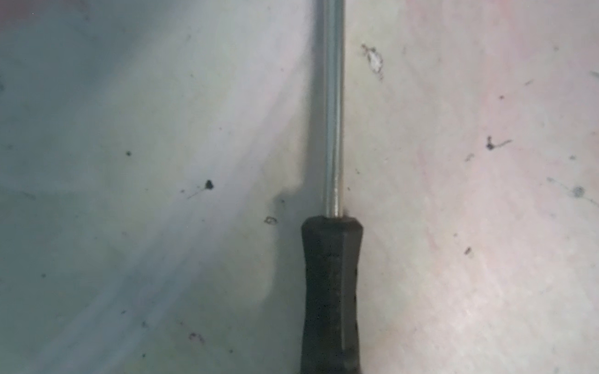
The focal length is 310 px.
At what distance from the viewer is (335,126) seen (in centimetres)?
8.2

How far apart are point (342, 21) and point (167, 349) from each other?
0.328 ft

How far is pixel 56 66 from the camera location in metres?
0.09

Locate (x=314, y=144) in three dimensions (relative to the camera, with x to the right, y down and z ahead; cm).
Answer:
(0.4, -1.0, 8.3)

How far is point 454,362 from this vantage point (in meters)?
0.09

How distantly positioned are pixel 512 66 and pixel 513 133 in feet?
0.05

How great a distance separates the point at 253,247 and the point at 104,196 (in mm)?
43

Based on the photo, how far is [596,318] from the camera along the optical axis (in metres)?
0.08

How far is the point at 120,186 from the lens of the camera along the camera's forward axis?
0.09 metres

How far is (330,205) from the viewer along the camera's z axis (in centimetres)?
8.4

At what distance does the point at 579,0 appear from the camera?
7.2 cm

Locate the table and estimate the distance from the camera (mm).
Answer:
(566, 250), 78 mm

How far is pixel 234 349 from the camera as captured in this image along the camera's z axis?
9.3cm

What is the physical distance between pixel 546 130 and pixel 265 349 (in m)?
0.10

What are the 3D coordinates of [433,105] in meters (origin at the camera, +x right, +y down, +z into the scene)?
(0.035, -0.019, 0.078)
